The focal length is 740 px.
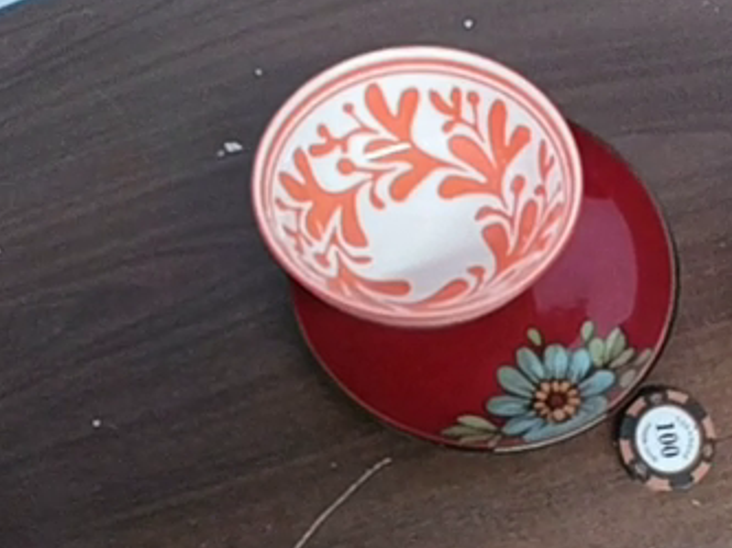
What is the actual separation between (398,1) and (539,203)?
176 millimetres

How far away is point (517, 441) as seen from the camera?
0.257 m

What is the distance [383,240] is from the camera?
29.4 cm

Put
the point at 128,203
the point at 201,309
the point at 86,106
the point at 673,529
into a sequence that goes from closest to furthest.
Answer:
the point at 673,529
the point at 201,309
the point at 128,203
the point at 86,106

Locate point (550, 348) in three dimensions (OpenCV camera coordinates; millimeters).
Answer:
(73, 29, 284)

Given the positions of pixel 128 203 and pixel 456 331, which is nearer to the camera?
pixel 456 331

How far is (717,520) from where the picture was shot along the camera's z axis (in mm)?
253

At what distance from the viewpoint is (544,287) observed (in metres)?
0.293

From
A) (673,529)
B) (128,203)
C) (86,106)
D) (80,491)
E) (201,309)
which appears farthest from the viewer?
(86,106)

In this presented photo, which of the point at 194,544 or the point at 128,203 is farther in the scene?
the point at 128,203

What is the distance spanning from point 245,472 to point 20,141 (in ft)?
0.732

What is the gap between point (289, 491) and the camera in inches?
10.80

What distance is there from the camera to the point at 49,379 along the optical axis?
0.305 m

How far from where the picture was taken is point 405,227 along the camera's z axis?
297mm

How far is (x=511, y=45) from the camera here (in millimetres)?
366

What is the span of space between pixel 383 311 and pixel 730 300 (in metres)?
0.162

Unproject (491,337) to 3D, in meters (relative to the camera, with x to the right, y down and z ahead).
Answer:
(0.049, 0.025, 0.286)

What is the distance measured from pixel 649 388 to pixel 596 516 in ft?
0.185

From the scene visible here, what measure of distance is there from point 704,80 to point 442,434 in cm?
23.5

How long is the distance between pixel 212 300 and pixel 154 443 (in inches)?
2.59

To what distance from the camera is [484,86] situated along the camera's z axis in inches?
10.95

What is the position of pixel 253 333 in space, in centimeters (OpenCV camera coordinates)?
(-4.7, 2.4, 30.6)

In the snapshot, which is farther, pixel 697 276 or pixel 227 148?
pixel 227 148
